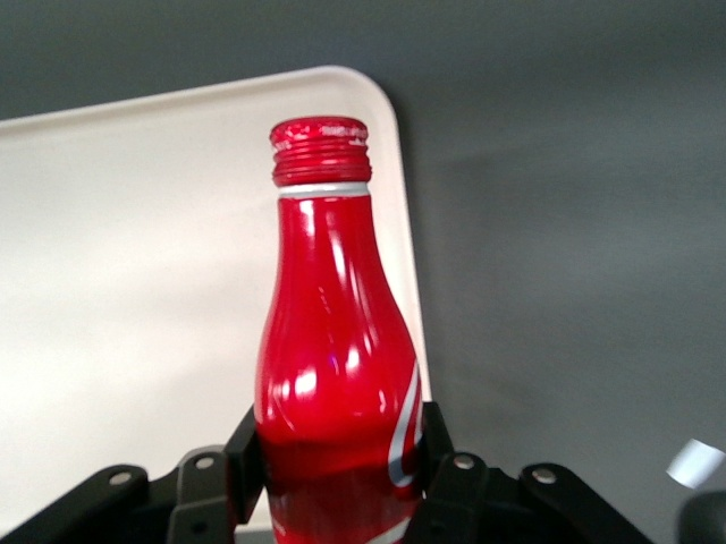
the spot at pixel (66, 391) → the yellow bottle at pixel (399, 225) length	Not in this picture
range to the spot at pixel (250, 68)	0.244 m
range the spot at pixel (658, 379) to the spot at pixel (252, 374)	0.249 m
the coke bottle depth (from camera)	0.120 m
